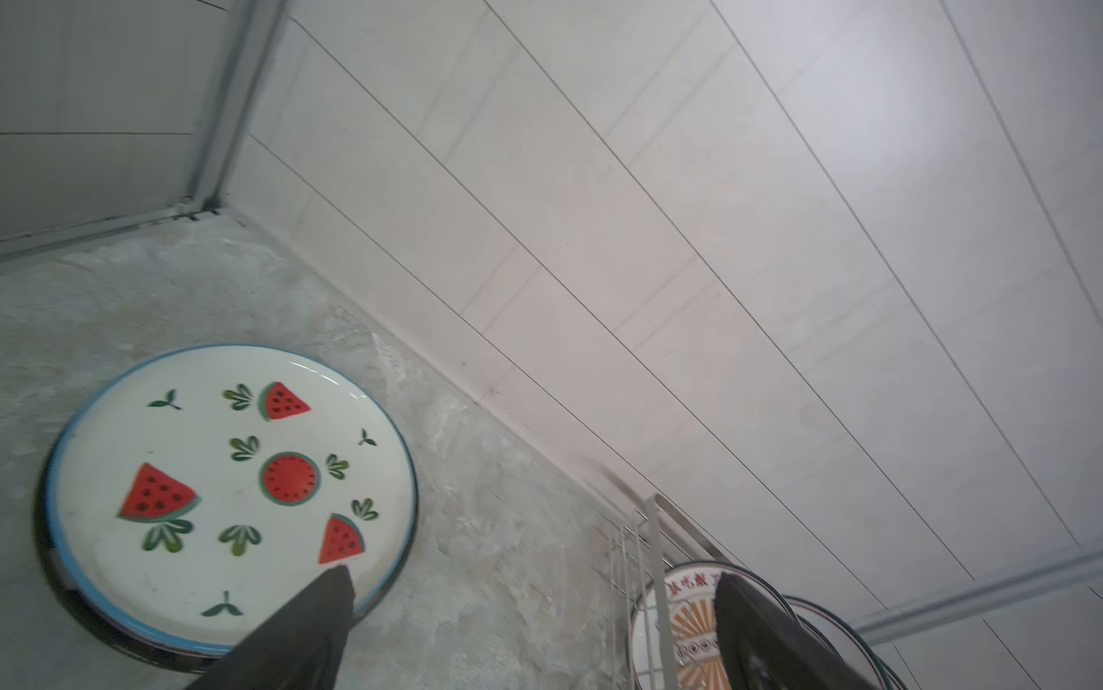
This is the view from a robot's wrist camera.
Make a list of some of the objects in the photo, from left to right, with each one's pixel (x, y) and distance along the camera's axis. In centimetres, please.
white patterned plate: [201, 490]; 23.9 cm
white patterned plate: [691, 587]; 46.8 cm
white patterned plate: [847, 643]; 41.6 cm

